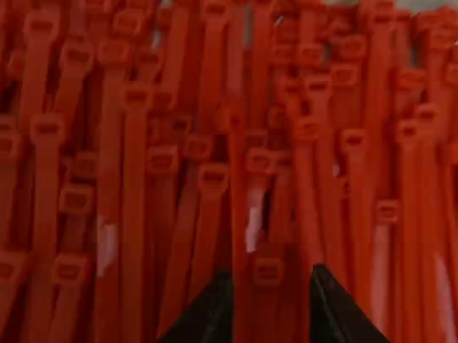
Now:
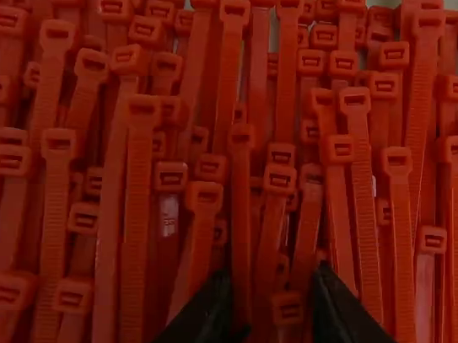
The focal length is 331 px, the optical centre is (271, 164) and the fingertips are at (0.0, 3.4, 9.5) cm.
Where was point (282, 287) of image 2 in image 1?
[261, 252]
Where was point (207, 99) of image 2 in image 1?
[188, 88]
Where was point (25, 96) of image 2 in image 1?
[8, 85]
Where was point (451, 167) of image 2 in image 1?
[402, 147]
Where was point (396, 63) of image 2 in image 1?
[354, 55]
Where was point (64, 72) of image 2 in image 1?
[49, 63]
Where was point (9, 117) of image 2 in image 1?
out of view
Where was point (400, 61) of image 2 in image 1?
[357, 54]
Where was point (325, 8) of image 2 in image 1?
[289, 4]
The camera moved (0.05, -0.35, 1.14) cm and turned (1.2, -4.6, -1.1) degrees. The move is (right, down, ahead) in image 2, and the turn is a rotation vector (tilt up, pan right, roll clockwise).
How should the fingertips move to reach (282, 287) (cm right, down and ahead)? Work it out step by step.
Same point in image 1: (261, 252)
Lens distortion: small
Without the rotation = (261, 252) rotated by (-1.2, 4.6, 1.1) degrees = (286, 260)
Shift in y = 260 - 287 = -27 px
Pixels from centre = 260 - 164 = 96 px
Depth = (focal length * move down - pixels from centre * move ahead) / shift = (331 * (-0.35) - 96 * 1.14) / (-27) = (-115.85 - 109.44) / (-27) = -225.29 / (-27) = 8.3 cm
Right of the camera = (x - centre x) * depth / focal length = (282 - 271) * 8.3 / 331 = 0.3 cm
Down from the camera = (y - centre y) * depth / focal length = (287 - 164) * 8.3 / 331 = 3.1 cm
Offset = (right, down, depth) - fingertips = (0.3, 3.1, 8.3) - (0.0, 3.4, 9.5) = (0.3, -0.3, -1.2) cm
If I closed now, would that point be between the fingertips? yes
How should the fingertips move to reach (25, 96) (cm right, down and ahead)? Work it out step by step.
Same point in image 1: (8, 85)
Lens distortion: small
Without the rotation = (8, 85) rotated by (-1.2, 4.6, 1.1) degrees = (51, 92)
Shift in x = 51 - 25 = 26 px
Pixels from centre = 51 - 271 = -220 px
Depth = (focal length * move right - pixels from centre * move ahead) / shift = (331 * 0.05 - (-220) * 1.14) / 26 = (16.55 - (-250.8)) / 26 = 267.35 / 26 = 10.3 cm
Right of the camera: about -7.8 cm
Down from the camera: about -2.2 cm
Offset = (right, down, depth) - fingertips = (-7.8, -2.2, 10.3) - (0.0, 3.4, 9.5) = (-7.8, -5.6, 0.8) cm
If I closed now, would that point be between the fingertips? no
